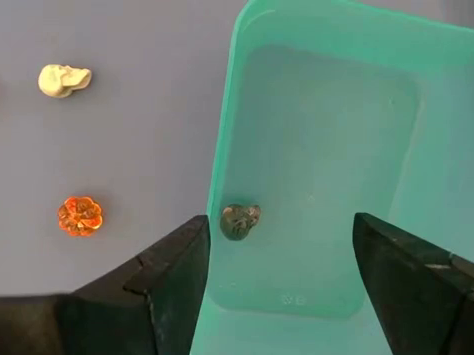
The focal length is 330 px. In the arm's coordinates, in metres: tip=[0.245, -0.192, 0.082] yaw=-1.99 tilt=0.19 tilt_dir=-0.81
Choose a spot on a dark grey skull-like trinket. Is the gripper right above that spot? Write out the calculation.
Dark grey skull-like trinket: at (238, 220)
Where the gripper would land: (256, 184)
Error right in the picture ≈ -0.010 m
Error up in the picture ≈ -0.021 m
Picture right, in the arm's axes = (cos(yaw), sin(yaw)) = (cos(-1.99), sin(-1.99)) = (-0.407, -0.913)
Picture up, in the arm's axes = (-sin(yaw), cos(yaw)) = (0.913, -0.407)
Move = error right * picture right + error up * picture up = -0.010 * (-0.407, -0.913) + (-0.021) * (0.913, -0.407) = (-0.015, 0.018) m
Target = tip + move = (0.245, -0.192) + (-0.015, 0.018) = (0.230, -0.174) m
Length of the move = sqrt((-0.015)^2 + 0.018^2) = 0.023 m
Lined up (within 0.02 m)? 0.023 >= 0.02, so no
